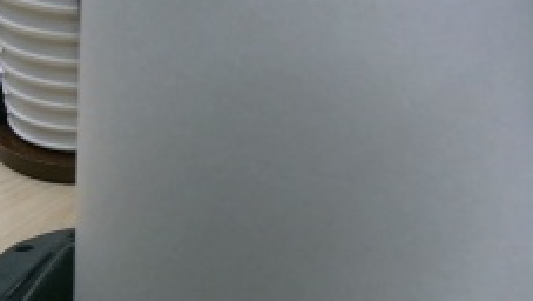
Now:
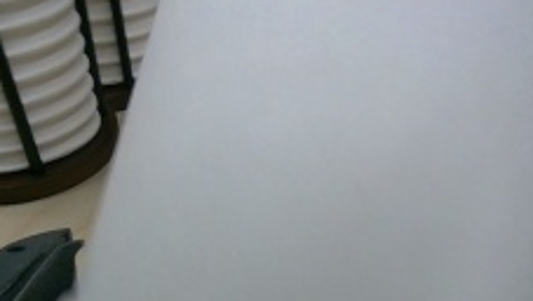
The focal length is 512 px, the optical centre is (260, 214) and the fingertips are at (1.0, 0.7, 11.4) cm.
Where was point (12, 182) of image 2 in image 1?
[68, 161]
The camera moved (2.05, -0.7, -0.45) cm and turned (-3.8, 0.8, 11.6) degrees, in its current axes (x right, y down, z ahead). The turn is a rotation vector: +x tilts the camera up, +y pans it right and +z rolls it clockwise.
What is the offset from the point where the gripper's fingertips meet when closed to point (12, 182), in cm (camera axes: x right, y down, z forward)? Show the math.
In image 1: (68, 161)
Lens distortion: small
With the camera's turn undone = (68, 161) rotated by (3.8, -0.8, -11.6) degrees = (48, 167)
Shift in x = 48 - 12 = 36 px
Pixels from centre = 48 - 260 = -212 px
Depth = (focal length * move right - pixels from centre * move ahead) / shift = (512 * 2.05 - (-212) * (-0.45)) / 36 = (1049.6 - 95.4) / 36 = 954.2 / 36 = 26.5 cm
Right of the camera = (x - centre x) * depth / focal length = (12 - 260) * 26.5 / 512 = -12.8 cm
Down from the camera = (y - centre y) * depth / focal length = (182 - 214) * 26.5 / 512 = -1.7 cm
Offset = (right, down, depth) - fingertips = (-12.8, -1.7, 26.5) - (1.0, 0.7, 11.4) = (-13.8, -2.4, 15.1) cm
Between the fingers? no
